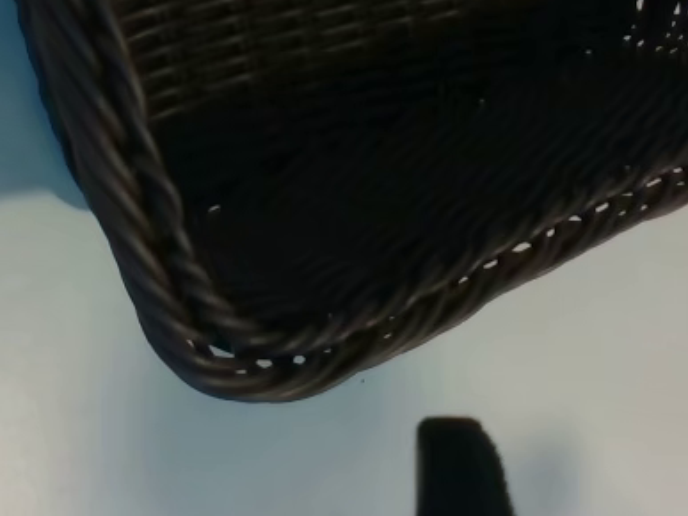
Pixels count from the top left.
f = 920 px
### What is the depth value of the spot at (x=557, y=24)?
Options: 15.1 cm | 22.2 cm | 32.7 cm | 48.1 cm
32.7 cm

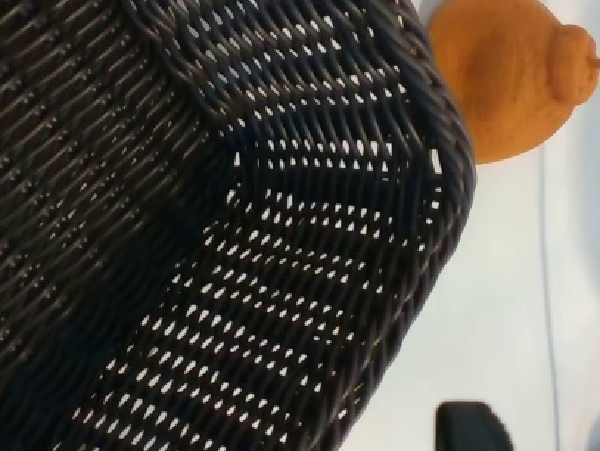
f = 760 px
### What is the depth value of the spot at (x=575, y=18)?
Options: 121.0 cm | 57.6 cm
57.6 cm

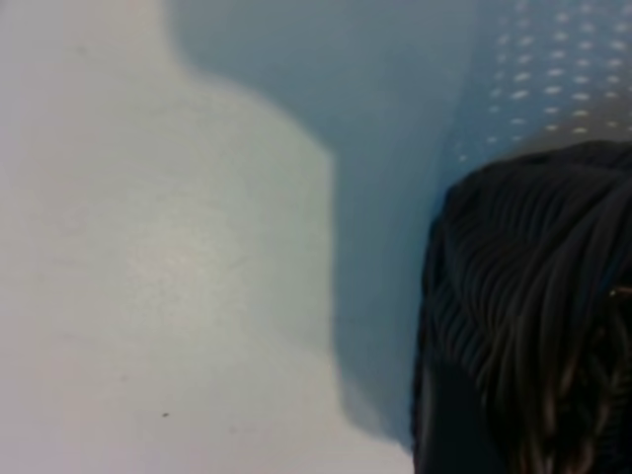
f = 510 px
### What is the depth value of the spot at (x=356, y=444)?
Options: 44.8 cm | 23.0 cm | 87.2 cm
23.0 cm

